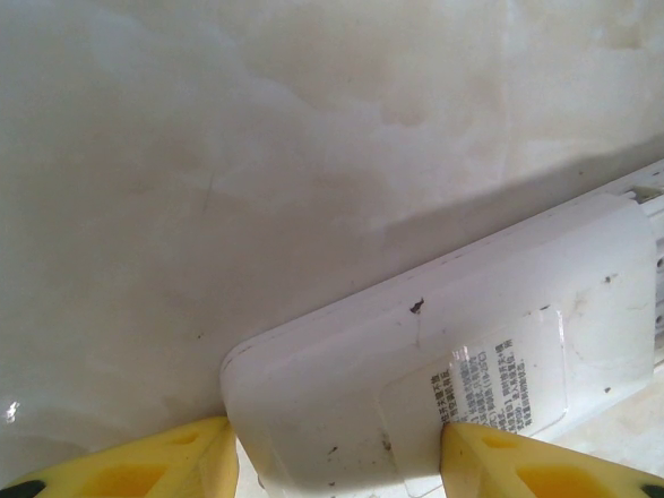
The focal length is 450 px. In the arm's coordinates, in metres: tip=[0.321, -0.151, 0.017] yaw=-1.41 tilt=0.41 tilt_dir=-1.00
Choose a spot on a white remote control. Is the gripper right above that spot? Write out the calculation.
White remote control: at (436, 351)
Going straight down, the gripper lands at: (341, 437)
Gap right in the picture ≈ 0.015 m
Gap up in the picture ≈ 0.022 m
Picture right, in the arm's axes = (cos(yaw), sin(yaw)) = (cos(-1.41), sin(-1.41)) = (0.160, -0.987)
Picture up, in the arm's axes = (-sin(yaw), cos(yaw)) = (0.987, 0.160)
Move = gap right × picture right + gap up × picture up = 0.015 × (0.160, -0.987) + 0.022 × (0.987, 0.160) = (0.024, -0.011) m
Goal = tip + move = (0.321, -0.151) + (0.024, -0.011) = (0.345, -0.162) m
Length of the move = √(0.024² + (-0.011)²) = 0.026 m
Lined up (within 0.02 m)? 0.026 ≥ 0.02, so no
